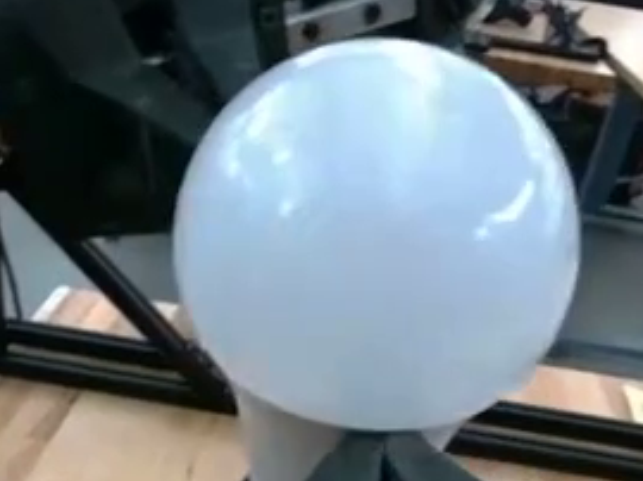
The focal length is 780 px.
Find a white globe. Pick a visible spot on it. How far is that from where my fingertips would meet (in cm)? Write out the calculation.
Where the fingertips would meet: pixel (370, 474), depth ≈ 10.9 cm
White globe: pixel (379, 203), depth ≈ 10.0 cm
Forward = object depth - fingertip depth = 10.0 - 10.9 = -0.9 cm
Right of the fingertips ≈ 0.0 cm
Down from the fingertips ≈ -3.6 cm
Straight-line distance = sqrt(forward^2 + right^2 + down^2) = sqrt((-0.9)^2 + 0.0^2 + (-3.6)^2) = 3.7 cm
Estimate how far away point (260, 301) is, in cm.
10.4
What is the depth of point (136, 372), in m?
0.721
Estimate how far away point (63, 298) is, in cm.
84.1
